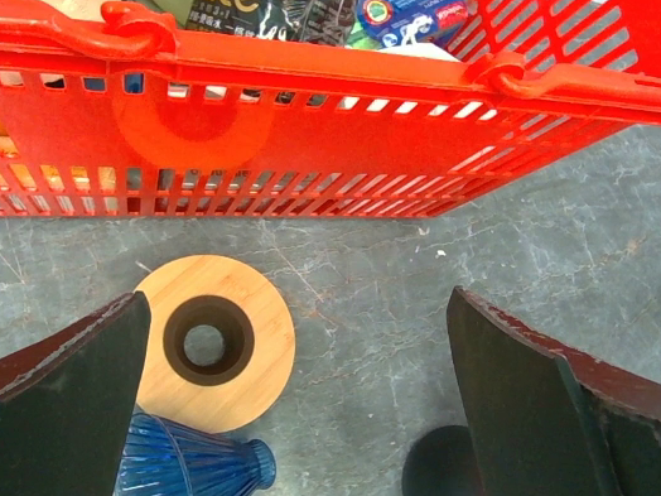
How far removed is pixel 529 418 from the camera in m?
0.098

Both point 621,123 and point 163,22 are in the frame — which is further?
point 621,123

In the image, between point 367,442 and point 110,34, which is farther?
point 367,442

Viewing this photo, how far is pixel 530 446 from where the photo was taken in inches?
3.89

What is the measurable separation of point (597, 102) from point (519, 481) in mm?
209

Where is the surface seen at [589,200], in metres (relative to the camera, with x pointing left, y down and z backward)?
(-0.268, -0.050, -0.575)

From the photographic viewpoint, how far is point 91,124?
243mm

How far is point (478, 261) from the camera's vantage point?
497mm

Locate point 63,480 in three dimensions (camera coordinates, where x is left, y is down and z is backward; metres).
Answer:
(0.046, 0.040, -0.093)

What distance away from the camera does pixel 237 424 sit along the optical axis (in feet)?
1.160

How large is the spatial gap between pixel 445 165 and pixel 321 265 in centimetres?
13.8

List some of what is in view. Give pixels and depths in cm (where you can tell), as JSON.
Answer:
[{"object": "wooden ring", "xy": [213, 341]}, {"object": "basket", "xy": [266, 72], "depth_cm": 19.8}, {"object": "blue cone", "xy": [186, 489], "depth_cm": 28.5}]

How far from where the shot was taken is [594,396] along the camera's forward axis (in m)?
0.080

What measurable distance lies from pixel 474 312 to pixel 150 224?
32.2 cm

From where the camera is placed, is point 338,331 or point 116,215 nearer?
point 116,215

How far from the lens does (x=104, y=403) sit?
111mm

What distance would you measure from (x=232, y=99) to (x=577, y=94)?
0.155 m

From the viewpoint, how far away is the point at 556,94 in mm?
247
